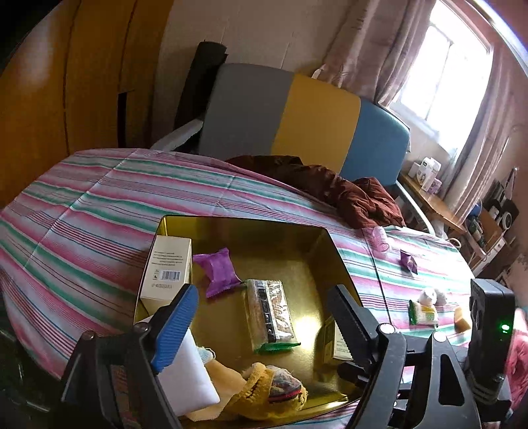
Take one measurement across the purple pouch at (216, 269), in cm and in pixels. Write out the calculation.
Actual size ≈ 5.5 cm
Edges: (210, 253), (224, 290)
Size in the image = √((224 − 210)² + (290 − 253)²) = 40 px
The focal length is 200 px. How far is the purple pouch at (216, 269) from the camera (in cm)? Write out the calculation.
Depth = focal length × actual size / size in the image = 200 × 5.5 / 40 = 27.5 cm
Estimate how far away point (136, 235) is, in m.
0.30
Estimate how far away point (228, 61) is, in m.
0.89
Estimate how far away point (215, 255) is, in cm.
27.9
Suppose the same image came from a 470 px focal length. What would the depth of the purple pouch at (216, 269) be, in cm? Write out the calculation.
Depth = focal length × actual size / size in the image = 470 × 5.5 / 40 = 64.6 cm
